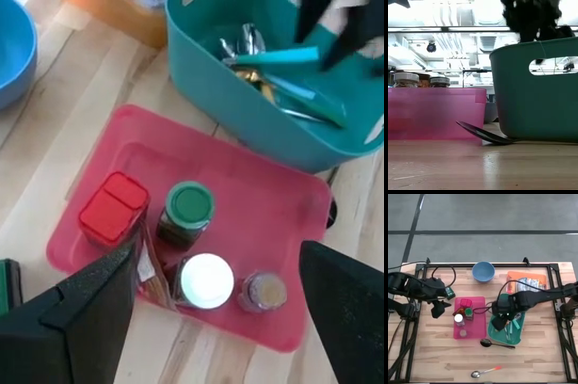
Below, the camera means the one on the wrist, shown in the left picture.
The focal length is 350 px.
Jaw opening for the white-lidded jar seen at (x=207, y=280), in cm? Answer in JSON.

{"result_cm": 4.8}

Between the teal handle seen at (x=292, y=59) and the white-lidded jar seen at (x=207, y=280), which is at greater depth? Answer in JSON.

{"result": "teal handle"}

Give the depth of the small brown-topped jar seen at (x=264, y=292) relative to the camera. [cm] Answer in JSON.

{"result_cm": 34.0}

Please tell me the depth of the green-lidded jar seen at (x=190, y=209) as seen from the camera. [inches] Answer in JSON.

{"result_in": 11.8}

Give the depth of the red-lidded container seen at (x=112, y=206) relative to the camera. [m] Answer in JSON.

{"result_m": 0.316}

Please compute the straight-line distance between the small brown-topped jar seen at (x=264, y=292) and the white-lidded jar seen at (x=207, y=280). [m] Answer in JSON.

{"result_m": 0.085}

